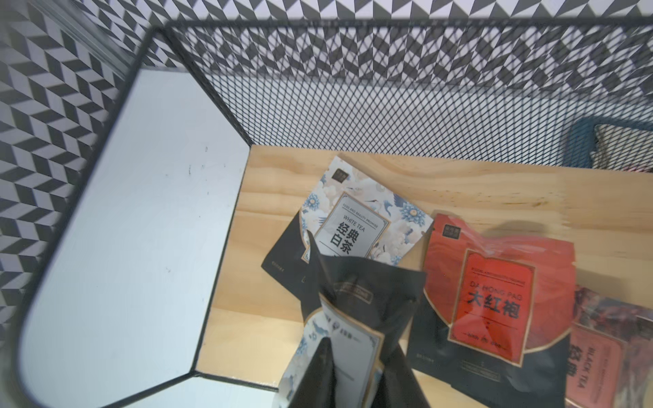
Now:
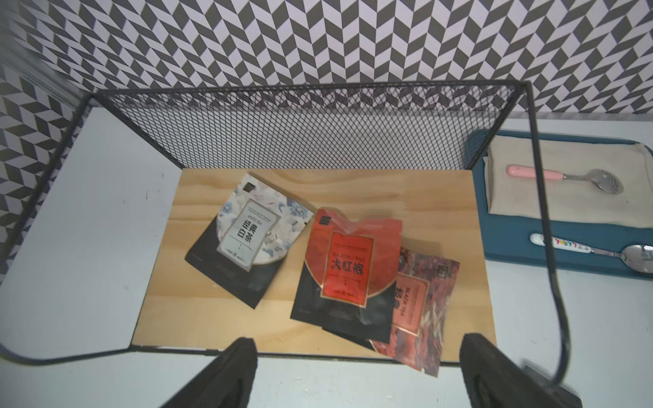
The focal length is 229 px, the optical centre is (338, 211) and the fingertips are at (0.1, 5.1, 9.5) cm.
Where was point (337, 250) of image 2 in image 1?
[476, 279]
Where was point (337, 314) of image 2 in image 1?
[477, 371]
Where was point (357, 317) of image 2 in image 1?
[507, 378]
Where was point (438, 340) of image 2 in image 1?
out of view
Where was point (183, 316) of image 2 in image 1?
[261, 341]
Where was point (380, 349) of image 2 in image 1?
out of view
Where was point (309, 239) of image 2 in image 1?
[426, 255]
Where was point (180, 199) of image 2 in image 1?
[250, 185]
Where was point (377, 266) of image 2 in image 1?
[540, 309]
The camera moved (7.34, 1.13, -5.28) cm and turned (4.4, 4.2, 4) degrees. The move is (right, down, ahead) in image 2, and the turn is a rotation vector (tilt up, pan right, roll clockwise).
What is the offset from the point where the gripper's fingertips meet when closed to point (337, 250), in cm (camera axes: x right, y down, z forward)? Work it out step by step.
Same point in image 1: (476, 279)
Lens distortion: small
Corrected for the turn = (476, 279) rotated by (-4.4, -4.2, -4) degrees = (462, 286)
Disparity in x = 462 - 337 = 125 px
Pixels from centre = 462 - 338 = 124 px
Depth = (focal length * move right - pixels from centre * move ahead) / disparity = (229 * 7.34 - 124 * (-5.28)) / 125 = (1680.86 - (-654.72)) / 125 = 2335.58 / 125 = 18.7 cm
Right of the camera ~ -0.1 cm
Down from the camera ~ 3.0 cm
From the fingertips = (right, down, depth) - fingertips = (-0.1, 3.0, 18.7) - (0.1, 5.1, 9.5) = (-0.2, -2.1, 9.2) cm
Would the fingertips close on that exact spot? no
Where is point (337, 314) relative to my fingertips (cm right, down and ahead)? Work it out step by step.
Same point in image 1: (477, 371)
Lens distortion: small
Corrected for the turn = (477, 371) rotated by (-4.4, -4.2, -4) degrees = (473, 381)
Disparity in x = 473 - 337 = 136 px
Pixels from centre = 473 - 338 = 135 px
Depth = (focal length * move right - pixels from centre * move ahead) / disparity = (229 * 7.34 - 135 * (-5.28)) / 136 = (1680.86 - (-712.8)) / 136 = 2393.66 / 136 = 17.6 cm
Right of the camera ~ -0.1 cm
Down from the camera ~ 7.4 cm
From the fingertips = (right, down, depth) - fingertips = (-0.1, 7.4, 17.6) - (0.1, 5.1, 9.5) = (-0.2, 2.3, 8.1) cm
Would the fingertips close on that exact spot? no
